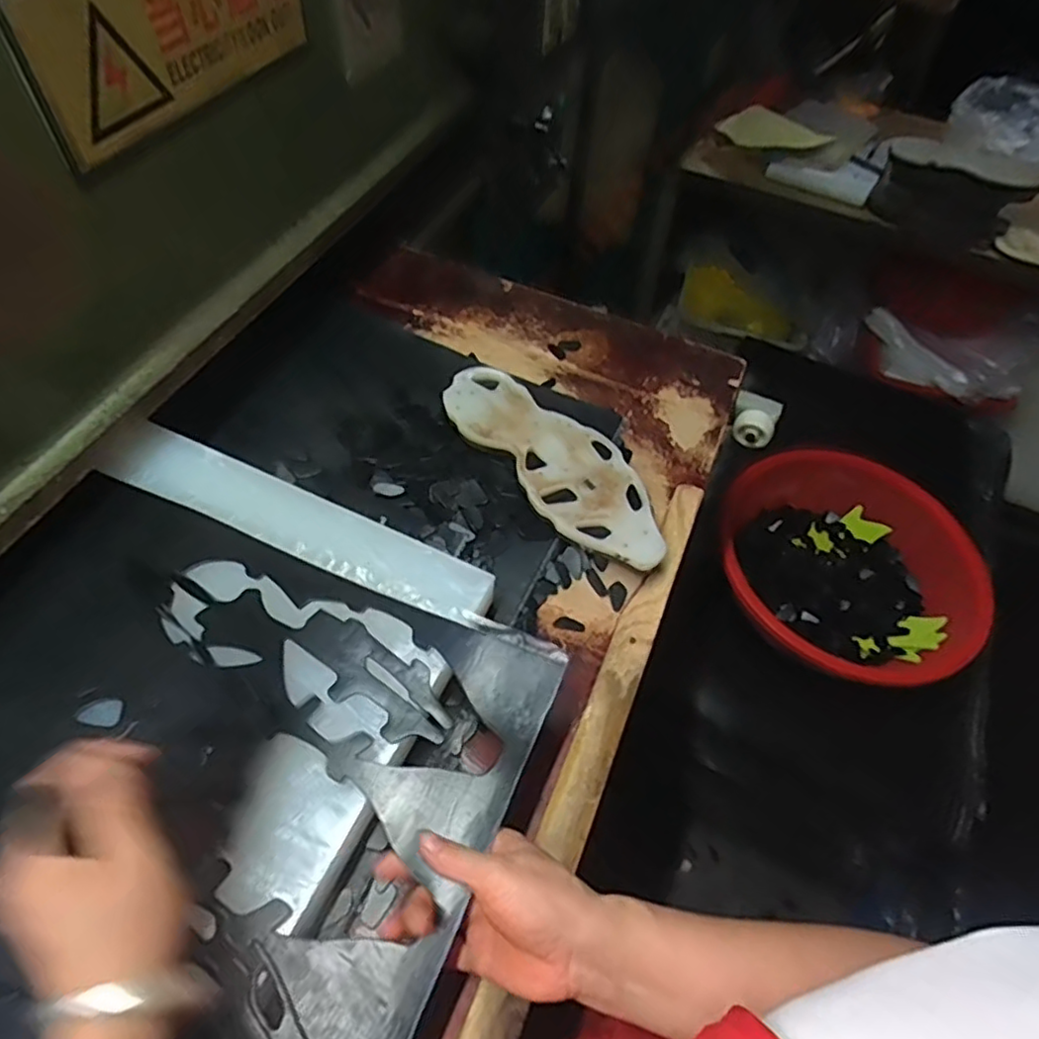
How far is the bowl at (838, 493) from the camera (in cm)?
102.7
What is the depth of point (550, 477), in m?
0.619
